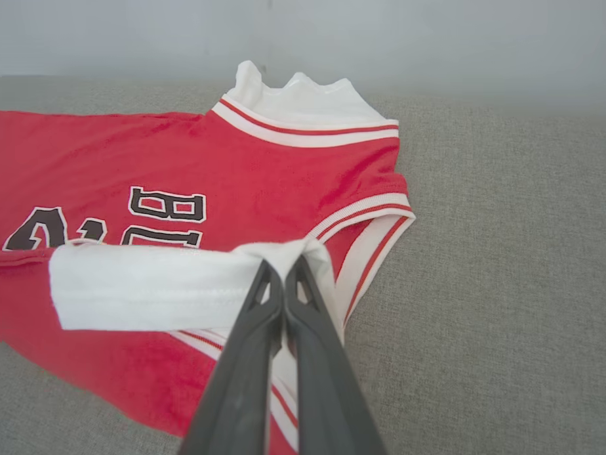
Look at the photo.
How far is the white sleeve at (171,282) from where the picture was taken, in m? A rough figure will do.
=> Approximately 0.12 meters.
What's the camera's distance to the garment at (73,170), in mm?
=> Approximately 266 millimeters.
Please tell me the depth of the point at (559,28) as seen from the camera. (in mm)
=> Approximately 323 millimeters.
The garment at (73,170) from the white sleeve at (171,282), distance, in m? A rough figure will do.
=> Approximately 0.22 meters.
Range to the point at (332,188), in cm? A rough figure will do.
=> Approximately 22 centimeters.
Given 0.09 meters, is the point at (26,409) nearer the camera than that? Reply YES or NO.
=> NO.
